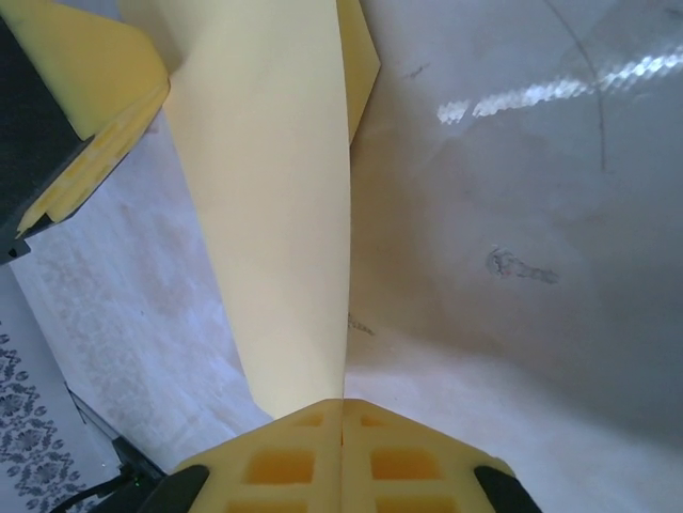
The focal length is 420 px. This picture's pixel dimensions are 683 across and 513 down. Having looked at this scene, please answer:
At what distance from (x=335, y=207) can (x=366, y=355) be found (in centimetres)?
4.6

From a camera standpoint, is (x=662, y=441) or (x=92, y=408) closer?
(x=662, y=441)

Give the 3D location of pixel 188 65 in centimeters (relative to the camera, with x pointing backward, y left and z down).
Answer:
(-12.5, 4.6, -5.8)

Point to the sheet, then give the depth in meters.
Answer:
[268, 192], 0.122 meters

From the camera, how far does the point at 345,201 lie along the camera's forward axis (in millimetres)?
106

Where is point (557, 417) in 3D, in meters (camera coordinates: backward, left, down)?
(-0.090, -0.047, 0.034)

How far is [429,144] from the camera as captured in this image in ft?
0.287

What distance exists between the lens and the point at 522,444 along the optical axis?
9.9 centimetres

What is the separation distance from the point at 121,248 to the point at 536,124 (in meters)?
0.226

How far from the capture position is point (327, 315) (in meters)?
0.126

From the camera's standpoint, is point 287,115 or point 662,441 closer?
point 662,441

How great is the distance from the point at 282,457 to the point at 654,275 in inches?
2.72

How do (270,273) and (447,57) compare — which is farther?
(270,273)

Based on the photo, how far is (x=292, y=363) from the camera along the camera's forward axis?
14.7 cm

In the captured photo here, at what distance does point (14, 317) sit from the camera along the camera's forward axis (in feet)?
1.774

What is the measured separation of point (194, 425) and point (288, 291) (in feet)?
0.570

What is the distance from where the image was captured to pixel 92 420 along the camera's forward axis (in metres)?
0.526

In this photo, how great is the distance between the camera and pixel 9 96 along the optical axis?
80 millimetres
